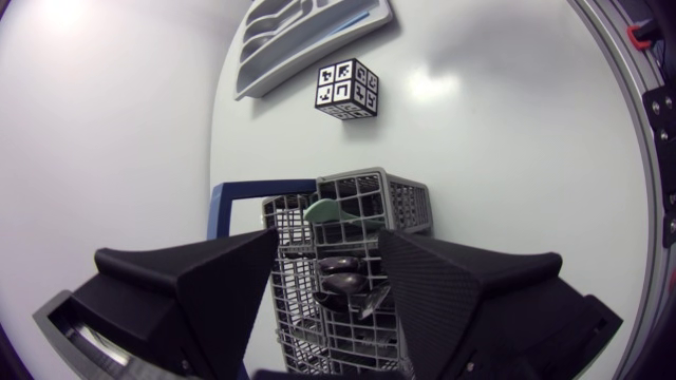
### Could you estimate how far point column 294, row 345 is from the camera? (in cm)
Somewhere near 20.6 centimeters.

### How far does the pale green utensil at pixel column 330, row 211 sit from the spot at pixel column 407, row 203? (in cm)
Around 7.3 centimeters, point to point.

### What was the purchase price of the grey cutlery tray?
Cannot be determined from the photo.

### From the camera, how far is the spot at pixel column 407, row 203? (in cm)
20.7 centimeters.

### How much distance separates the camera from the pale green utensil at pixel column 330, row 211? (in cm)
I'd estimate 18.6 centimeters.

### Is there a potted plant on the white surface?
No, there is no potted plant on the white surface.

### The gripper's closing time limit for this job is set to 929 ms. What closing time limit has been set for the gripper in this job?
The gripper's closing time limit is set to 929 ms.

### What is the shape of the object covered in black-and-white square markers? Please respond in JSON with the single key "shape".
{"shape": "cube"}

